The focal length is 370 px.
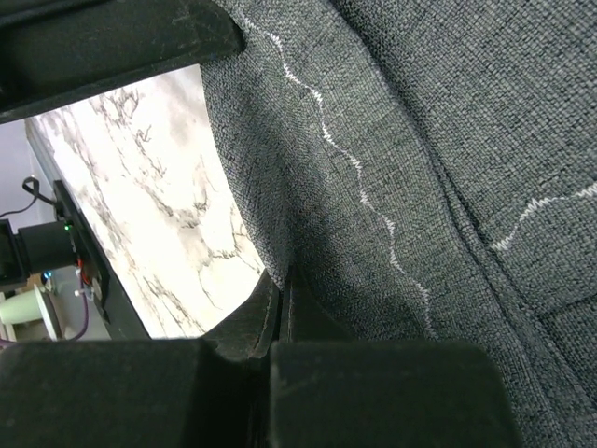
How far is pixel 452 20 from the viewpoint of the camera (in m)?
0.089

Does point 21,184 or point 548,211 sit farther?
point 21,184

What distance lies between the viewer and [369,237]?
0.375ft

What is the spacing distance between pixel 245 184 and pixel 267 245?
0.022 meters

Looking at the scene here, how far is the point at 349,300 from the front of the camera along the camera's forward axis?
127mm

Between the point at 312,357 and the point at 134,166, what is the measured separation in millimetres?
287

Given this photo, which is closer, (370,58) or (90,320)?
(370,58)

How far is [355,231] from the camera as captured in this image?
118 mm

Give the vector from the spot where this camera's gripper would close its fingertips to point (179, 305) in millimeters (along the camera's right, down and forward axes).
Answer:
(-87, 41, 130)

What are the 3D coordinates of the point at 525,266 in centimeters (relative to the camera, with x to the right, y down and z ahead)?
(5.3, 1.0, 8.5)

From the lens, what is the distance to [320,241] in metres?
0.130

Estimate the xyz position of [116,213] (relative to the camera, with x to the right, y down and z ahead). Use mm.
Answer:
(-178, -12, 350)

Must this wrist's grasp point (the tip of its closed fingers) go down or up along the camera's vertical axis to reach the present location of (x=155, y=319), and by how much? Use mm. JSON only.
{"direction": "down", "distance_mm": 65}

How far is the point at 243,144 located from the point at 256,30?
0.035 m

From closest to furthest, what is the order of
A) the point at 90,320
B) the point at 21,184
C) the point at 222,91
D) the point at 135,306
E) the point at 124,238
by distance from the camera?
1. the point at 222,91
2. the point at 124,238
3. the point at 135,306
4. the point at 90,320
5. the point at 21,184

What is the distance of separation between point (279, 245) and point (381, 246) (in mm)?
38

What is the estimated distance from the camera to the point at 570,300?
81 millimetres

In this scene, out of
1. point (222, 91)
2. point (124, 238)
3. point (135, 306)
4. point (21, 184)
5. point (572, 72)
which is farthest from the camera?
point (21, 184)

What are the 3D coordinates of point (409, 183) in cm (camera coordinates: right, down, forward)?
(3.0, -1.2, 10.0)

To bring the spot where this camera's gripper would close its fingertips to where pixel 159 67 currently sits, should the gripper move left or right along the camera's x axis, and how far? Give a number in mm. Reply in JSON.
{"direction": "left", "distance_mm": 37}

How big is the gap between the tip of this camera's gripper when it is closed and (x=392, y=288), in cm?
4.9

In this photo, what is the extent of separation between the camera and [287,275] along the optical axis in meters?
0.131

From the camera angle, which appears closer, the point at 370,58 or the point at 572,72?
the point at 572,72

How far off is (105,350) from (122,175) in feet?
1.022

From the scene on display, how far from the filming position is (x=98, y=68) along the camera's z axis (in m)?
0.109

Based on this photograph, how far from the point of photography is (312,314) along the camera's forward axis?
0.094m
